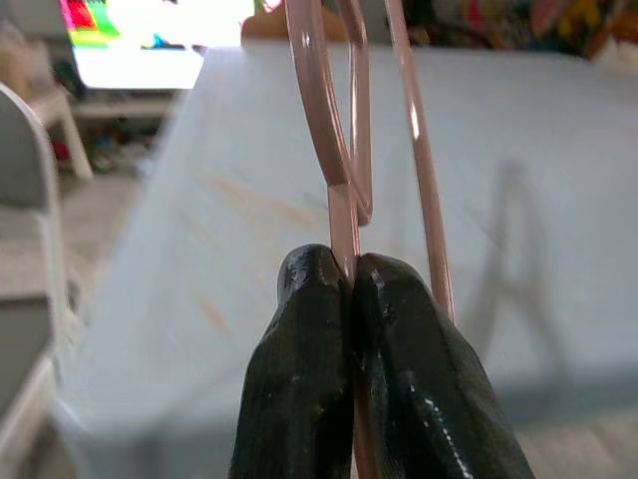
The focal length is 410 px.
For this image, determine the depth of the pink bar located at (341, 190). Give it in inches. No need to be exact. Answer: approx. 4 inches
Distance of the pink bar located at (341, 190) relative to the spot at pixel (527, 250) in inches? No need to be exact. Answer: approx. 6 inches
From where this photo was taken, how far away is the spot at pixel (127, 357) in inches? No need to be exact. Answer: approx. 6 inches
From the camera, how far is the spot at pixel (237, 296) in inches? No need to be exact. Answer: approx. 7 inches
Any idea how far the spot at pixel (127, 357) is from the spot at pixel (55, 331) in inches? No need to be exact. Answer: approx. 21 inches
